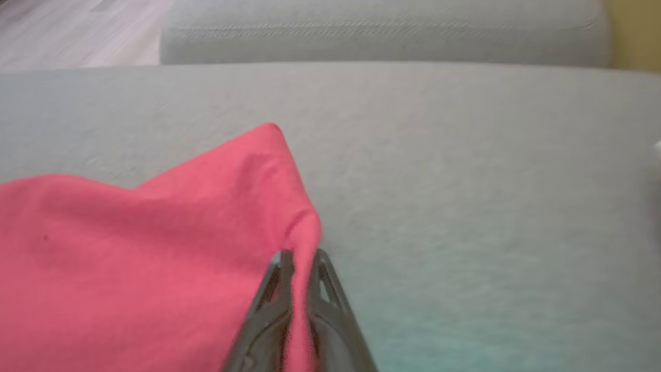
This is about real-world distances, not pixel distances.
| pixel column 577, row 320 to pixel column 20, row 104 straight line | 398 millimeters |
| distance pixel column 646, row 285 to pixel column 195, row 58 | 461 millimeters |
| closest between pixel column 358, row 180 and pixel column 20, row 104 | pixel column 358, row 180 |
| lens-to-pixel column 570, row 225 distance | 154 millimeters |
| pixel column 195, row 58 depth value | 431 millimeters |
